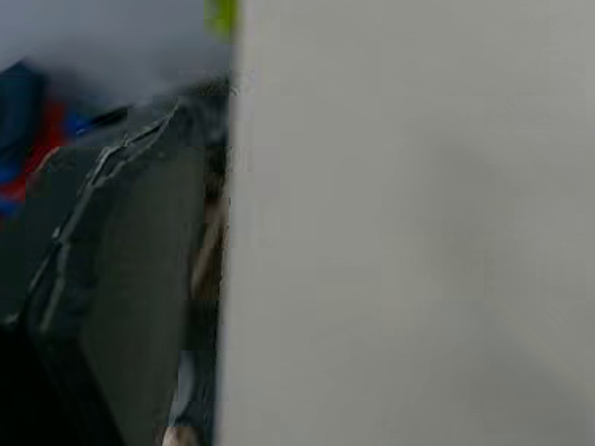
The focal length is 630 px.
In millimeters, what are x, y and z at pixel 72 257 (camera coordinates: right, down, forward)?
(-21, 3, 63)

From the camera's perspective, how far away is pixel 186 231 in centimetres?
8.9

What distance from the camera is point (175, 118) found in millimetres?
90

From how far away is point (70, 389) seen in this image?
2.48 inches

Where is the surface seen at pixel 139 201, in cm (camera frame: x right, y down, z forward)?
(-1.7, -0.2, 7.1)

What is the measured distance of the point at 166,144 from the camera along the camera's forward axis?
82 mm

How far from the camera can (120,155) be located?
7.4cm

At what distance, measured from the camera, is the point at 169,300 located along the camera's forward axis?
0.08 m

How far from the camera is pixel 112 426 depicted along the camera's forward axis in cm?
6.7

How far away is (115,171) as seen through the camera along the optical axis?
7.1 cm

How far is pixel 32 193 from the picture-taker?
0.07m
